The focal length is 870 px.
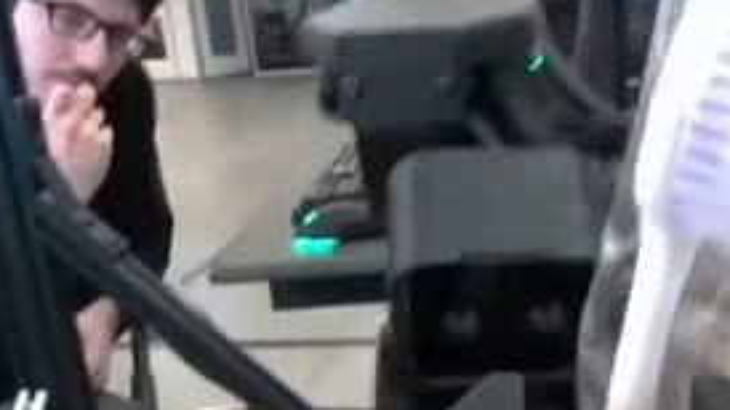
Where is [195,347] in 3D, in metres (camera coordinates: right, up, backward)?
(-0.103, -0.091, -0.567)

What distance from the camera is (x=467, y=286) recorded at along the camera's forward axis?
0.578 feet

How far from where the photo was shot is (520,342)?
0.615 ft

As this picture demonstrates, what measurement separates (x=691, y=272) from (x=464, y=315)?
0.273 ft

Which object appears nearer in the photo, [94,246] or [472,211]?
[472,211]

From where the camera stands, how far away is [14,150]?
0.566 m

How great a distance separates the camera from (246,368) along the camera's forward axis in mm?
565

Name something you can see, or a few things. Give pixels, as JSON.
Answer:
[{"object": "person", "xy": [123, 185]}, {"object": "clear-wrapped purple toothbrush", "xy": [699, 129]}]

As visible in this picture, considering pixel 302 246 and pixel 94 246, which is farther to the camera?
pixel 302 246

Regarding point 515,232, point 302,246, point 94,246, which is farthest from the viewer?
point 302,246

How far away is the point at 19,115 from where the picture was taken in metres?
0.560

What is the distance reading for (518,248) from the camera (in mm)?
172

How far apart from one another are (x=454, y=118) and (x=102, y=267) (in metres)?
0.390

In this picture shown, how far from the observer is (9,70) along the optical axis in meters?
0.559

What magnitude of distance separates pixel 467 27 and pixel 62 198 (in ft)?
1.348

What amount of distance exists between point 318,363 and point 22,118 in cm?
228.6

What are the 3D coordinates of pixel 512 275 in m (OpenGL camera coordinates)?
(0.031, -0.014, -0.174)

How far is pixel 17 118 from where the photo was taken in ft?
1.840
